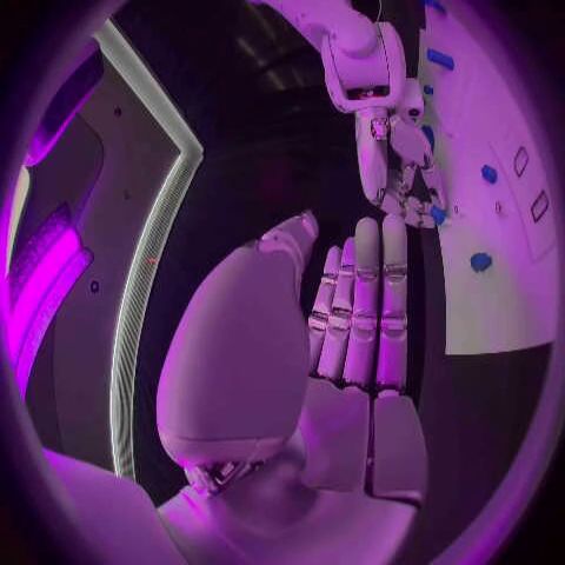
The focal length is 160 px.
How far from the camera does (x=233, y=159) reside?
109.7 centimetres

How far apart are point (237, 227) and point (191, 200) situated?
66.9cm

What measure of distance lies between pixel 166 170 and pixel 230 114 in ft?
2.32

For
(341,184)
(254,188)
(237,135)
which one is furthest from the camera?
(237,135)

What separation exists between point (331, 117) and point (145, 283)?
168.1cm

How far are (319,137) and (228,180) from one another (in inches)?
26.34

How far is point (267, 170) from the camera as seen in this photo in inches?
35.70

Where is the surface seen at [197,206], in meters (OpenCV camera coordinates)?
(-0.684, -0.470, 1.072)

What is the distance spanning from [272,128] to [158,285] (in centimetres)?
131.6

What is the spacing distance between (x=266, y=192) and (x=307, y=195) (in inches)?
9.86

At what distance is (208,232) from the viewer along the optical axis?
92.7cm

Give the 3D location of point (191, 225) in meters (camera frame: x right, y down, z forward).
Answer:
(-0.691, -0.334, 1.022)

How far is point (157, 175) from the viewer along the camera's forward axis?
992 mm

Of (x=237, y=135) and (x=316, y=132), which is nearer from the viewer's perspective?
(x=316, y=132)

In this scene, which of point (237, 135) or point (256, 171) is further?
point (237, 135)

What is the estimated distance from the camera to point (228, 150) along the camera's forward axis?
1.18 m

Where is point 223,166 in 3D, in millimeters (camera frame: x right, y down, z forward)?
(-512, -762, 1120)

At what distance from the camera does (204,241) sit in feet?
3.01

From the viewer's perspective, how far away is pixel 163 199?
1045 millimetres

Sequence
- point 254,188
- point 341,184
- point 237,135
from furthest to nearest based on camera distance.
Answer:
1. point 237,135
2. point 254,188
3. point 341,184

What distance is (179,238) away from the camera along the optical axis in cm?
103.2

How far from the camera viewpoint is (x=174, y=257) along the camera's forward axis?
3.242 feet
